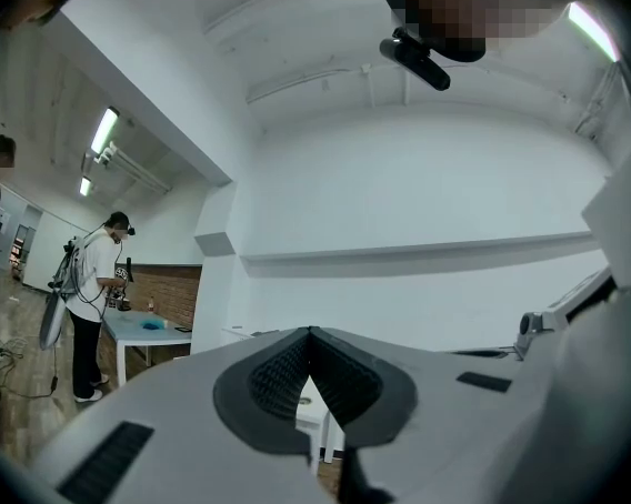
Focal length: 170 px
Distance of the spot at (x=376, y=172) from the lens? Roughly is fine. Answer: About 114 centimeters
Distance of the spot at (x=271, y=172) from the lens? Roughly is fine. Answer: About 146 centimeters
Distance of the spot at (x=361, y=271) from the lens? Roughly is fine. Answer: About 112 centimeters
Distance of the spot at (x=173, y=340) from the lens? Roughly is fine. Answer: About 100 centimeters
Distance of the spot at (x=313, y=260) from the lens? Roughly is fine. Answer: About 124 centimeters
